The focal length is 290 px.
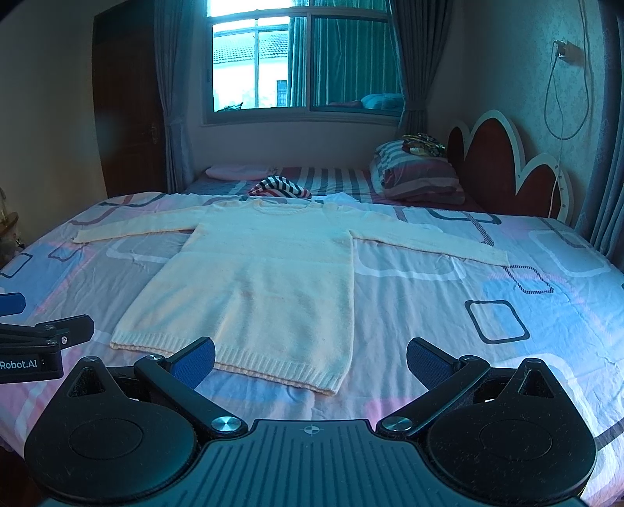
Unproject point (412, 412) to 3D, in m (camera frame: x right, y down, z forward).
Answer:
(0.025, 0.035, 0.062)

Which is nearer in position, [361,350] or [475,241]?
[361,350]

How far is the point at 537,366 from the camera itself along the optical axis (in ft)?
0.230

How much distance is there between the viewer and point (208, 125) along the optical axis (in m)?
2.140

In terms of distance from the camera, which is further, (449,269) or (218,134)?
(218,134)

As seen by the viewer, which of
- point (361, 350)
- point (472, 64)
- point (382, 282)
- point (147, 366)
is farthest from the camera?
point (472, 64)

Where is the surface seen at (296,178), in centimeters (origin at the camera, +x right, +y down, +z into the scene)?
(-8.7, -65.8, 202.9)

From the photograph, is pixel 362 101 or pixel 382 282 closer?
pixel 382 282

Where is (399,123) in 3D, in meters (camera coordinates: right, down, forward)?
(0.717, -1.147, 2.014)

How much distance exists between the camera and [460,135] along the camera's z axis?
1.787 meters

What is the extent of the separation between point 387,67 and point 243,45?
1.229 metres

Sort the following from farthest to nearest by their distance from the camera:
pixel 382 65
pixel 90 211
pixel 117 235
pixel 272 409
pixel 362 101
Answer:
pixel 362 101 > pixel 382 65 > pixel 90 211 > pixel 117 235 > pixel 272 409

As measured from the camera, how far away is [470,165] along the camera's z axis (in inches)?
66.02

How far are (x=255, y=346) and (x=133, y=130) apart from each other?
2717 millimetres

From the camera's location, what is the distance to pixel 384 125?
2.060 m

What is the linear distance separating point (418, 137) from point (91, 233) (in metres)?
1.960

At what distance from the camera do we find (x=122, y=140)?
2191mm

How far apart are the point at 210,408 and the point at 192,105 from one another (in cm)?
263.0

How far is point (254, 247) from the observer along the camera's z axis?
0.609m

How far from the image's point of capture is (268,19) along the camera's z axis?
1.741m

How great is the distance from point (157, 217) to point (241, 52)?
207.9 centimetres

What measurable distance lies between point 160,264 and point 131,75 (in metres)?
2.519

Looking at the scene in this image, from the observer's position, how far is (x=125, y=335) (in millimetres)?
377
